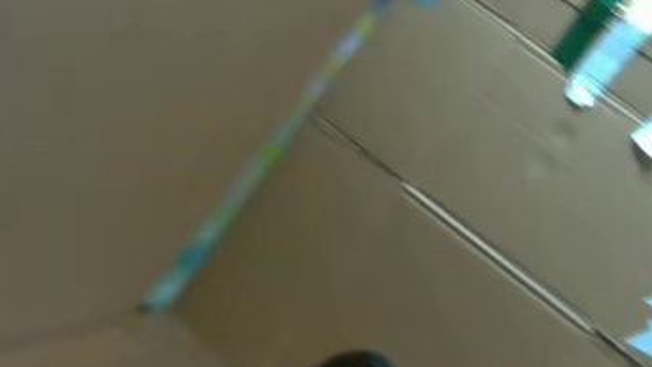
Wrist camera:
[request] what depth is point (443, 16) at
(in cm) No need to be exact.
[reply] 100
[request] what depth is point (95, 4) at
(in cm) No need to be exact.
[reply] 60
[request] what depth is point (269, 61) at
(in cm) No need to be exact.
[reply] 90
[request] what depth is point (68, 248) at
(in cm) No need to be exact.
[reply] 80
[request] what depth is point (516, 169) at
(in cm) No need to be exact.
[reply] 95
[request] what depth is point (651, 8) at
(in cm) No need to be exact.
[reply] 90
